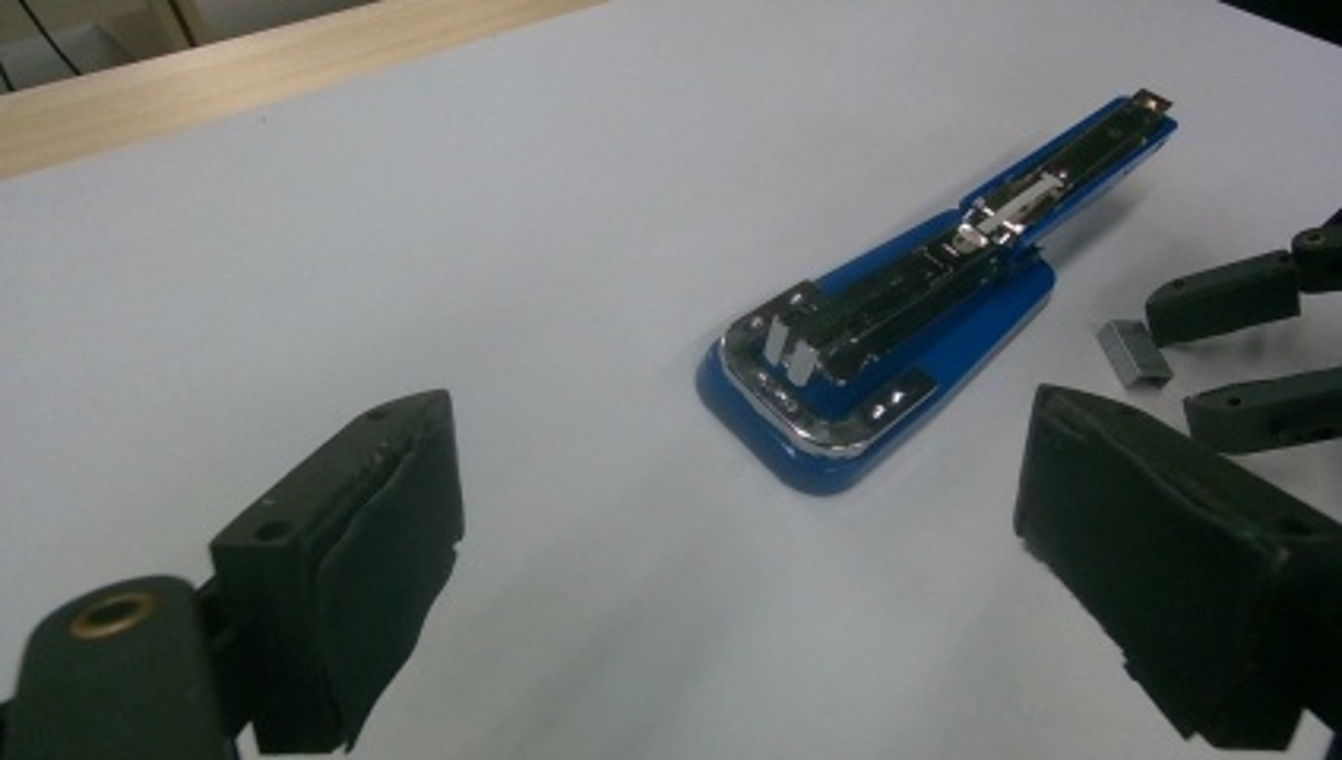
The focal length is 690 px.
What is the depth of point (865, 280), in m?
0.202
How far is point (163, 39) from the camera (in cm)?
114.7
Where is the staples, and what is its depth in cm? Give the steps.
Position in the image: (1134, 349)
Edges: (1114, 321), (1151, 384)
Span in pixels = sqrt((1151 - 1114)**2 + (384 - 321)**2) = 73 px
Real span ~ 2.4 cm
Depth = focal length * real span / span in pixels = 690 * 2.4 / 73 = 22.7 cm
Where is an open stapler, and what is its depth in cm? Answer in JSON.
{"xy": [935, 302], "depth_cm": 20.6}
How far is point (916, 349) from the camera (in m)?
0.207
